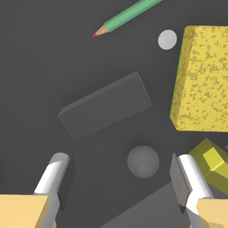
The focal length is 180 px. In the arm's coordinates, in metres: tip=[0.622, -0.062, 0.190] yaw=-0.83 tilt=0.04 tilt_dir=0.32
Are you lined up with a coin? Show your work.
Coin: at (167, 39)
Going straight down, the gripper lands at: (121, 103)
Gap right in the picture ≈ 0.049 m
Gap up in the picture ≈ 0.064 m
Picture right, in the arm's axes = (cos(yaw), sin(yaw)) = (cos(-0.83), sin(-0.83)) = (0.675, -0.738)
Picture up, in the arm's axes = (-sin(yaw), cos(yaw)) = (0.738, 0.675)
Move = gap right * picture right + gap up * picture up = 0.049 * (0.675, -0.738) + 0.064 * (0.738, 0.675) = (0.080, 0.007) m
Goal = tip + move = (0.622, -0.062) + (0.080, 0.007) = (0.702, -0.055) m
Distance to move = sqrt(0.080^2 + 0.007^2) = 0.080 m
Lined up (within 0.02 m)? 0.080 >= 0.02, so no
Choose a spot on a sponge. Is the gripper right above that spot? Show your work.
Sponge: at (216, 76)
Going straight down, the gripper lands at: (121, 103)
Gap right in the picture ≈ 0.092 m
Gap up in the picture ≈ 0.034 m
Picture right, in the arm's axes = (cos(yaw), sin(yaw)) = (cos(-0.83), sin(-0.83)) = (0.675, -0.738)
Picture up, in the arm's axes = (-sin(yaw), cos(yaw)) = (0.738, 0.675)
Move = gap right * picture right + gap up * picture up = 0.092 * (0.675, -0.738) + 0.034 * (0.738, 0.675) = (0.087, -0.045) m
Goal = tip + move = (0.622, -0.062) + (0.087, -0.045) = (0.709, -0.107) m
Distance to move = sqrt(0.087^2 + (-0.045)^2) = 0.098 m
Lined up (within 0.02 m)? 0.098 >= 0.02, so no
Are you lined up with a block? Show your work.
Block: at (105, 106)
Going straight down, the gripper lands at: (121, 103)
Gap right in the picture ≈ -0.018 m
Gap up in the picture ≈ -0.004 m
Picture right, in the arm's axes = (cos(yaw), sin(yaw)) = (cos(-0.83), sin(-0.83)) = (0.675, -0.738)
Picture up, in the arm's axes = (-sin(yaw), cos(yaw)) = (0.738, 0.675)
Move = gap right * picture right + gap up * picture up = -0.018 * (0.675, -0.738) + (-0.004) * (0.738, 0.675) = (-0.015, 0.011) m
Goal = tip + move = (0.622, -0.062) + (-0.015, 0.011) = (0.607, -0.051) m
Distance to move = sqrt((-0.015)^2 + 0.011^2) = 0.019 m
Lined up (within 0.02 m)? 0.019 < 0.02, so yes
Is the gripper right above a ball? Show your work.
Ball: at (143, 161)
Going straight down, the gripper lands at: (121, 103)
Gap right in the picture ≈ 0.027 m
Gap up in the picture ≈ -0.074 m
Picture right, in the arm's axes = (cos(yaw), sin(yaw)) = (cos(-0.83), sin(-0.83)) = (0.675, -0.738)
Picture up, in the arm's axes = (-sin(yaw), cos(yaw)) = (0.738, 0.675)
Move = gap right * picture right + gap up * picture up = 0.027 * (0.675, -0.738) + (-0.074) * (0.738, 0.675) = (-0.036, -0.070) m
Goal = tip + move = (0.622, -0.062) + (-0.036, -0.070) = (0.586, -0.132) m
Distance to move = sqrt((-0.036)^2 + (-0.070)^2) = 0.079 m
Lined up (within 0.02 m)? 0.079 >= 0.02, so no
